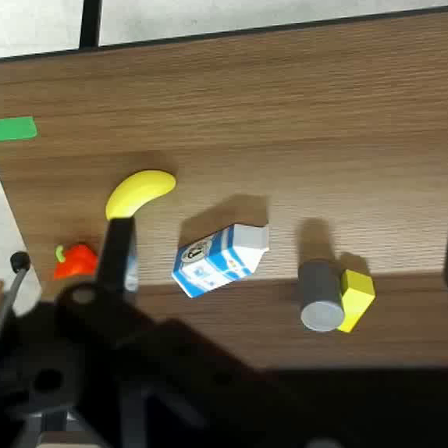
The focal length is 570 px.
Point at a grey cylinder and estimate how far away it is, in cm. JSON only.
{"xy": [321, 314], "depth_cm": 56.7}
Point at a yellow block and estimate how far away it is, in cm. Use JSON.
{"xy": [356, 282], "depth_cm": 60.1}
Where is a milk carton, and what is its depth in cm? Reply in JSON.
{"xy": [217, 261], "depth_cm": 57.8}
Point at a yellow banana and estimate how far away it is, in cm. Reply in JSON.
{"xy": [147, 183], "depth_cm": 56.5}
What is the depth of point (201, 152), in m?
0.566
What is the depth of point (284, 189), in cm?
57.6
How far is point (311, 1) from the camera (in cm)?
120.8
